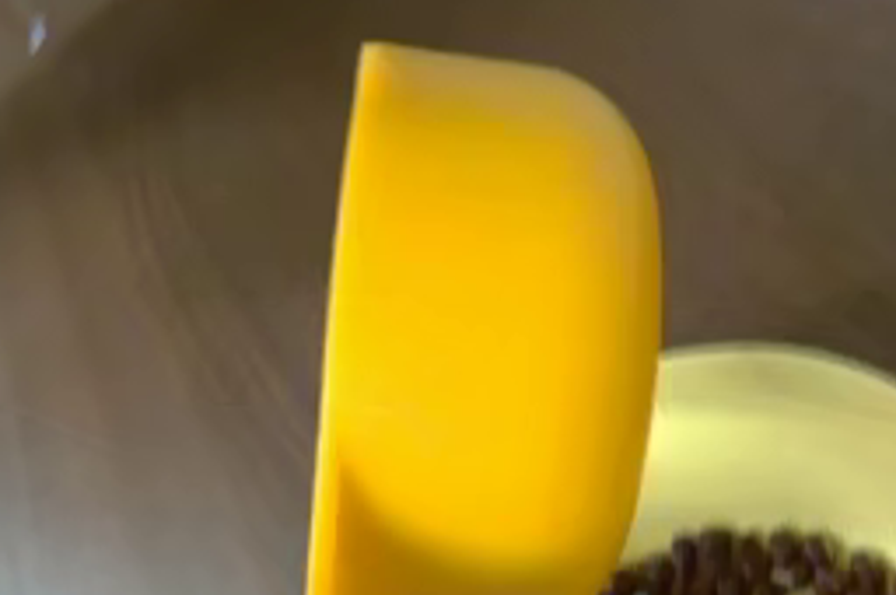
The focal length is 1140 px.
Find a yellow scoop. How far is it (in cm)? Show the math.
Position in the image: (495, 285)
Endpoints: (323, 378), (647, 404)
Size in pixels = sqrt((647 - 323)**2 + (404 - 378)**2) = 325 px
True size ~ 2.8 cm
Depth = focal length * true size / size in pixels = 1140 * 2.8 / 325 = 9.8 cm
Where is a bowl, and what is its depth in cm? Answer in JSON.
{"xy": [799, 442], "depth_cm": 21.0}
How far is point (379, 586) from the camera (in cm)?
9.6
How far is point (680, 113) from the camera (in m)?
0.395
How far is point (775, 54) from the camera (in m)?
0.386
